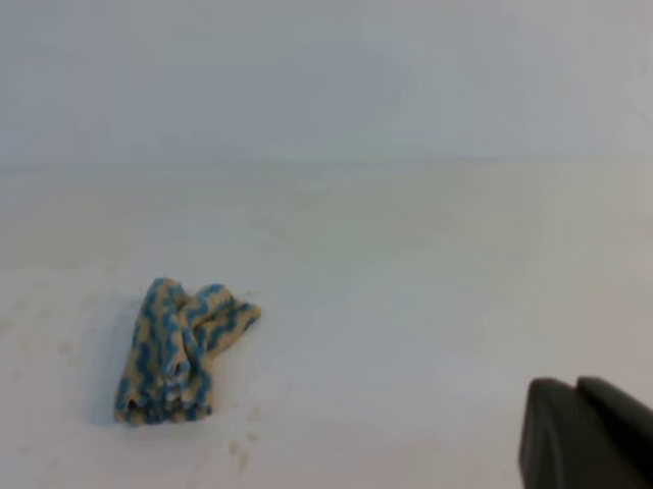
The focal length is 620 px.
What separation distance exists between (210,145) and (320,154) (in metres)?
0.075

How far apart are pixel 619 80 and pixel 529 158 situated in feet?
0.230

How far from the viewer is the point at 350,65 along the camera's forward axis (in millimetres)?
393

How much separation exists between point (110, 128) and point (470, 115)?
240 millimetres

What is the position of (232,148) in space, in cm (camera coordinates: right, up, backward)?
(-5.6, 7.7, -41.9)

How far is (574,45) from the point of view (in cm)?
39.0

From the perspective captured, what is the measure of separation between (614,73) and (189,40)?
26.7cm

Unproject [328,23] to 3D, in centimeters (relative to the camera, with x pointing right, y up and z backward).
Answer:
(0.8, 14.7, -38.5)

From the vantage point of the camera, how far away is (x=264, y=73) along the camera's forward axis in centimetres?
39.8

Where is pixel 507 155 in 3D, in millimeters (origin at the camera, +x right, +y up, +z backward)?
(128, 71, -414)

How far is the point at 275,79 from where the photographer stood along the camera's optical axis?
399 millimetres

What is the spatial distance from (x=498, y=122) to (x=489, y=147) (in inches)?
0.65

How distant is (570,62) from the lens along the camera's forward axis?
391 millimetres

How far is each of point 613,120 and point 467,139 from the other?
94 millimetres

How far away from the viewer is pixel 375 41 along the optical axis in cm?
38.7

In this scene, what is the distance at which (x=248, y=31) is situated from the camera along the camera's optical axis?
0.388m

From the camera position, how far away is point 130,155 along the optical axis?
1.404 feet

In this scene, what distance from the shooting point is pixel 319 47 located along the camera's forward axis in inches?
15.34
